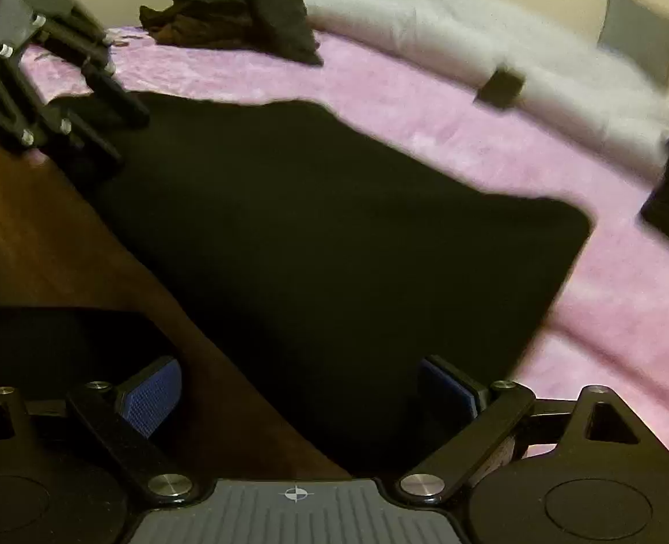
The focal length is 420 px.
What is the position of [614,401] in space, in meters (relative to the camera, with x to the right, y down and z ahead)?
(0.063, 0.029, 0.078)

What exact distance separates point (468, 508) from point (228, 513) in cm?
3.5

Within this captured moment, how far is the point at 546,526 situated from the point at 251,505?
0.043 meters

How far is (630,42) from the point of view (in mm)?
1420

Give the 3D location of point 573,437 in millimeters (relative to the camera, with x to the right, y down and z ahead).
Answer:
(46, 31, 68)

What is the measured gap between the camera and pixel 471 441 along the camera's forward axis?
0.073 meters

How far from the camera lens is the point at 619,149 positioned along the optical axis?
702 millimetres

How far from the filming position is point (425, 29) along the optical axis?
995 millimetres

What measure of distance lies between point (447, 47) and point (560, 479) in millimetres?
1127

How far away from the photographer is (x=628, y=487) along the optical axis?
0.051 m

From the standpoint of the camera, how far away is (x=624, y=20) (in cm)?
139.6

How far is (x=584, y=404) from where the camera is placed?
0.256 feet

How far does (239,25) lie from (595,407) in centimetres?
86.8

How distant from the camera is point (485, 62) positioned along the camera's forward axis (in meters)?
0.931

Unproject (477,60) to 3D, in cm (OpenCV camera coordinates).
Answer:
(36.8, -52.0, 93.8)

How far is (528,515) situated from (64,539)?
6.5cm

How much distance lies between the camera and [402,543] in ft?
0.161

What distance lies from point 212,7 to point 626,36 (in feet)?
6.050
